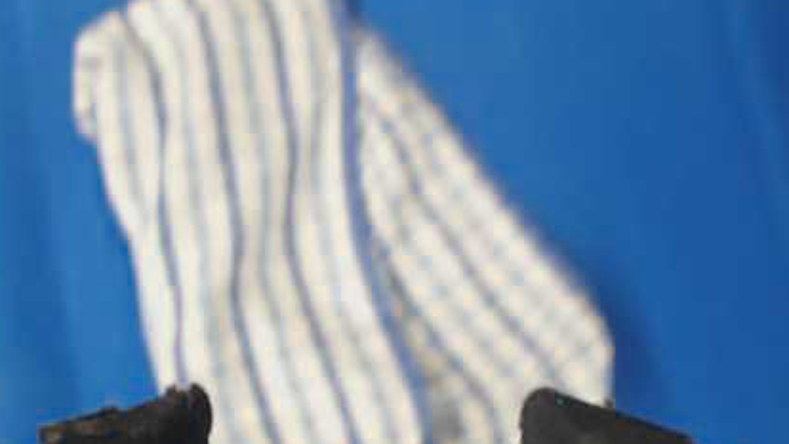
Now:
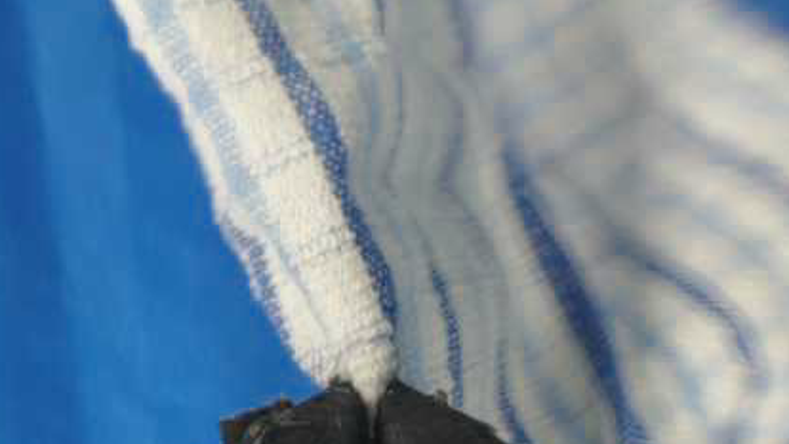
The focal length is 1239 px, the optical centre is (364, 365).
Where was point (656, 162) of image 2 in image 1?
[440, 328]
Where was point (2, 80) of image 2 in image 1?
[49, 287]
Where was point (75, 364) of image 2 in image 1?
out of view
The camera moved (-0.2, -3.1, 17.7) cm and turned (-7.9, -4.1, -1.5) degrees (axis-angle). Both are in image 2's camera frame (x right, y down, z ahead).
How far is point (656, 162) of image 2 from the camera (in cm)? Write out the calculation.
Match in image 1: (440, 328)
Lens distortion: small
With the camera's turn undone = (440, 328) rotated by (7.9, 4.1, 1.5) degrees = (535, 158)
Shift in x = 535 - 656 = -121 px
Pixels from centre = 535 - 364 = 171 px
Depth = (focal length * move right - pixels from centre * move ahead) / shift = (1239 * (-0.2) - 171 * 17.7) / (-121) = (-247.8 - 3026.7) / (-121) = -3274.5 / (-121) = 27.1 cm
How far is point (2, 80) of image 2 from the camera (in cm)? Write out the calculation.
Match in image 1: (49, 287)
Lens distortion: small
With the camera's turn undone = (49, 287) rotated by (7.9, 4.1, 1.5) degrees = (141, 108)
Shift in x = 141 - 2 = 139 px
Pixels from centre = 141 - 364 = -223 px
Depth = (focal length * move right - pixels from centre * move ahead) / shift = (1239 * (-0.2) - (-223) * 17.7) / 139 = (-247.8 - (-3947.1)) / 139 = 3699.3 / 139 = 26.6 cm
